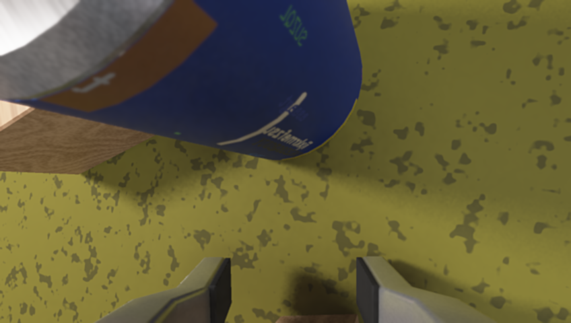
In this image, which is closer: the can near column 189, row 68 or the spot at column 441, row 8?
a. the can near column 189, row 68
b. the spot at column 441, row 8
a
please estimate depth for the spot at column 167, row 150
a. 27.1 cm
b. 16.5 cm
b
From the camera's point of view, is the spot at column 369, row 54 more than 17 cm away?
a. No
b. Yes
a
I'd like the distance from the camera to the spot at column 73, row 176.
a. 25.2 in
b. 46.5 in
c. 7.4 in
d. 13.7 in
c
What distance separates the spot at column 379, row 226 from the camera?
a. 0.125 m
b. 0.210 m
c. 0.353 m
a
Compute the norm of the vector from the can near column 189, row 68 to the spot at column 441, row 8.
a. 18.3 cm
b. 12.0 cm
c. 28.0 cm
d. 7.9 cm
b
